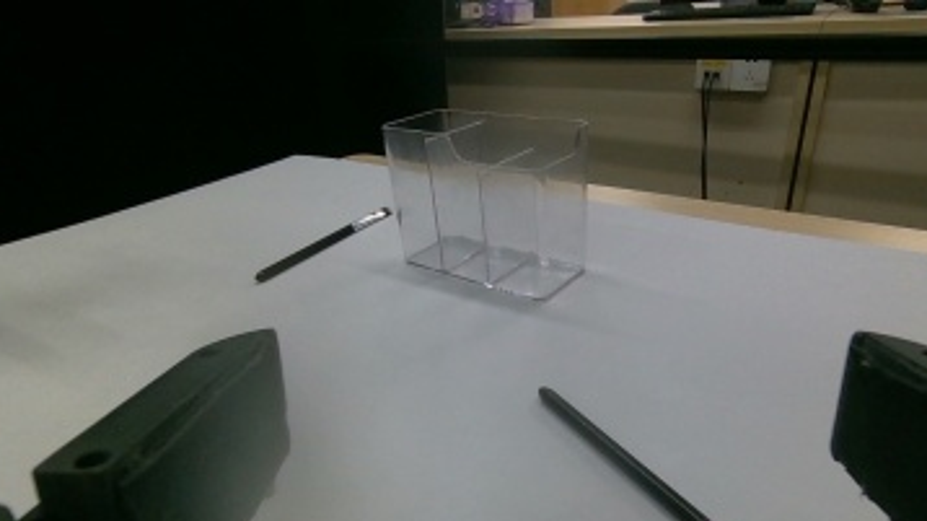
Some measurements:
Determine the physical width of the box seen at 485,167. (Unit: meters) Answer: Probably around 0.133 m.
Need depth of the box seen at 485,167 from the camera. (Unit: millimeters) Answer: It's about 332 mm away.
